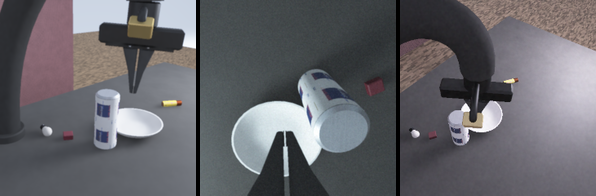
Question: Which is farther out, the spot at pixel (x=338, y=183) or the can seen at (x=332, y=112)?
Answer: the spot at pixel (x=338, y=183)

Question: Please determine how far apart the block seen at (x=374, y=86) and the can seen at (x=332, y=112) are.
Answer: 15.8 centimetres

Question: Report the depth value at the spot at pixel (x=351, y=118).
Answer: 16.8 centimetres

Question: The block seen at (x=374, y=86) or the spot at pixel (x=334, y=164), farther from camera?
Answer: the spot at pixel (x=334, y=164)

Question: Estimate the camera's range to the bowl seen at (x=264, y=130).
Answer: 31.3 centimetres

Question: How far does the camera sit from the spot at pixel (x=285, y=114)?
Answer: 30.4 centimetres

